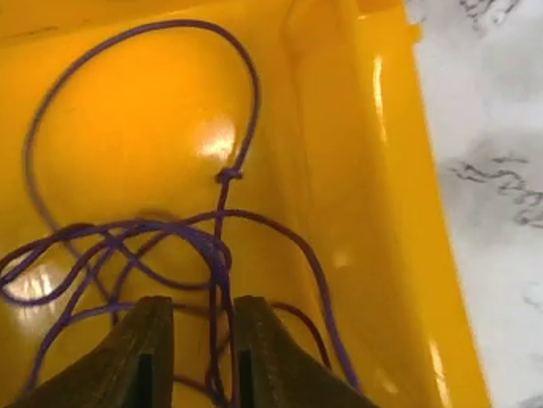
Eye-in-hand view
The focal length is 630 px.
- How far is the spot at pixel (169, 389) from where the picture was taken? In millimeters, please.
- 153 mm.
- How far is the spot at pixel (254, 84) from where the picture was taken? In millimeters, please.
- 167 mm.
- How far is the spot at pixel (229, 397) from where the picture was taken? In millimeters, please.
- 168 mm.
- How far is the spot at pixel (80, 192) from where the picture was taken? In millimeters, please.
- 161 mm.
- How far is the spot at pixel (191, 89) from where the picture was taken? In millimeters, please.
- 165 mm.
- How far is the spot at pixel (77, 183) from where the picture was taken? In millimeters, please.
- 161 mm.
